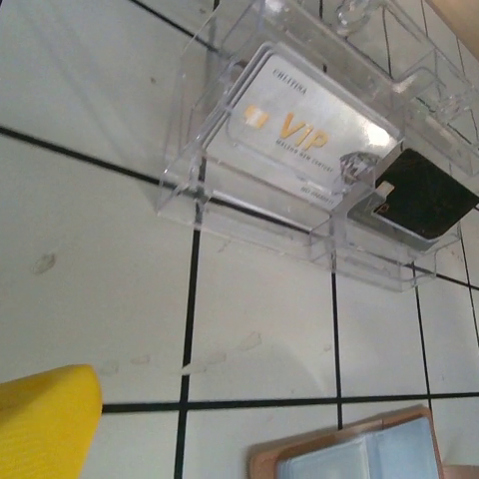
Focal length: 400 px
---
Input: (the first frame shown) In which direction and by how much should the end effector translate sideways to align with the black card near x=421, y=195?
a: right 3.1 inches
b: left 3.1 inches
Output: a
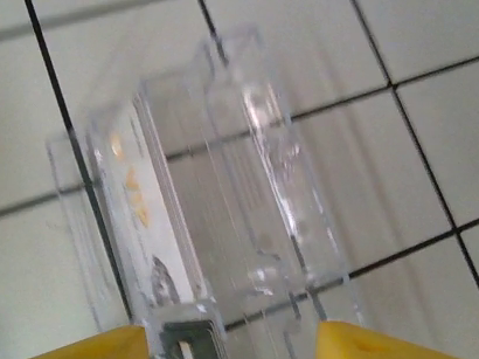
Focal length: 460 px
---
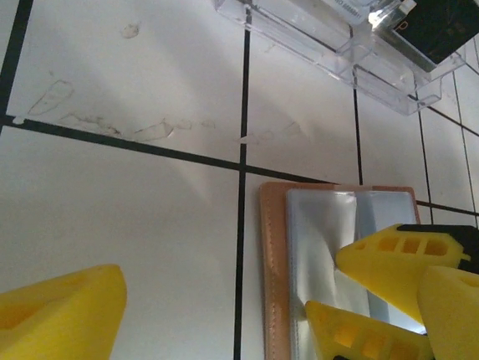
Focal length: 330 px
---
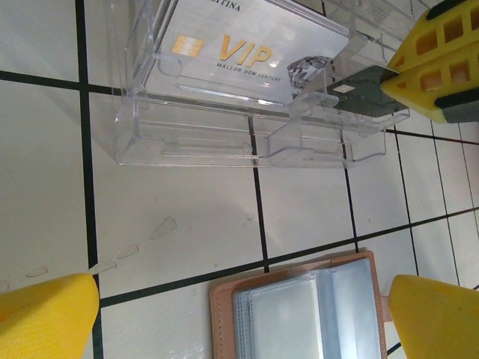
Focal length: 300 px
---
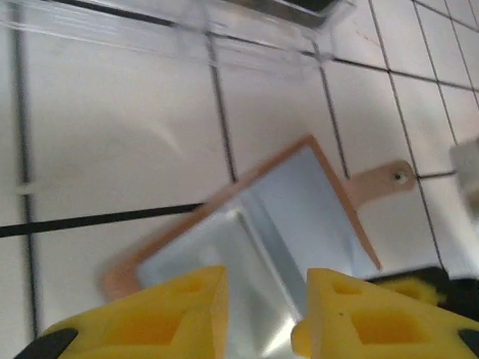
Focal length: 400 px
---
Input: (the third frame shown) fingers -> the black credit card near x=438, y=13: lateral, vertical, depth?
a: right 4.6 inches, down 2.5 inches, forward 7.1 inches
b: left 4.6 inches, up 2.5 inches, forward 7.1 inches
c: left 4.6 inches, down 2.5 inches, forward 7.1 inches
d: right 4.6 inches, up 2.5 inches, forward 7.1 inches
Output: d
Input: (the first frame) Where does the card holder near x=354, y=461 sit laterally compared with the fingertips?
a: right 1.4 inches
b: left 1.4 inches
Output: a
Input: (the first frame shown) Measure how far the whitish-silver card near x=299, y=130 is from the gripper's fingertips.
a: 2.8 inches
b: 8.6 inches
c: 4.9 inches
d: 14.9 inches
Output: c
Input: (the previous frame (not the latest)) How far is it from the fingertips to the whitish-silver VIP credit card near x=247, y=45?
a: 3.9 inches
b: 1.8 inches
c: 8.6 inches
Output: a
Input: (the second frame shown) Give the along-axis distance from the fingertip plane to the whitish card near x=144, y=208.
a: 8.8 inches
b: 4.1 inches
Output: b
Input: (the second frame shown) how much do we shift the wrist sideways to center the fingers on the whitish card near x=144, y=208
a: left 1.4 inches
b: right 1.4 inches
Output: a
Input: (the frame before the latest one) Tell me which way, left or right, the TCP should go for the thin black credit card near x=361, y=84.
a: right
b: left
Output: a
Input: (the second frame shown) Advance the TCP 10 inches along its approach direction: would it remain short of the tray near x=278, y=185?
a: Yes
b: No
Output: b
